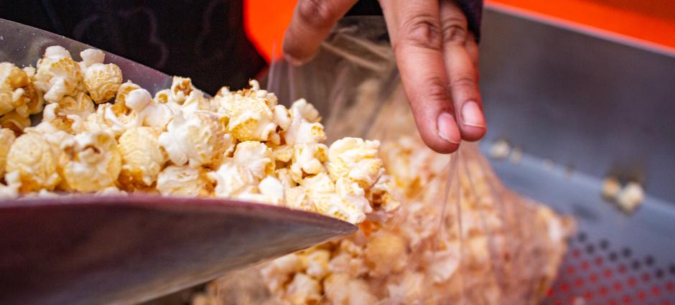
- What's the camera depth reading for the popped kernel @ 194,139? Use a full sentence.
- From the lens, the popped kernel @ 194,139 is about 289 millimeters away.
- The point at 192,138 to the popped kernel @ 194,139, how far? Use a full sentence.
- As the crow flies, the point at 192,138 to the popped kernel @ 194,139 is 1 millimeter.
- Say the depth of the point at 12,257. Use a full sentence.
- The point at 12,257 lies at roughly 222 millimeters from the camera.
